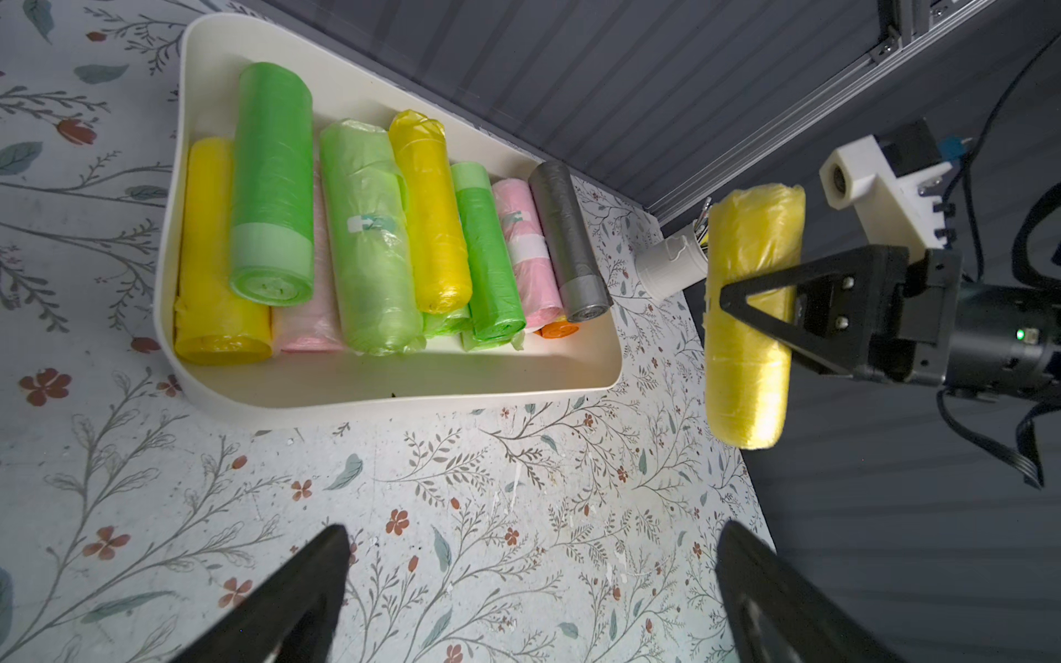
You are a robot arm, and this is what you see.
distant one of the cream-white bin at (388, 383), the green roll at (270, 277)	The cream-white bin
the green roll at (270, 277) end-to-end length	14.9 cm
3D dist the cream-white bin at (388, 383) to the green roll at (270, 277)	11.4 cm
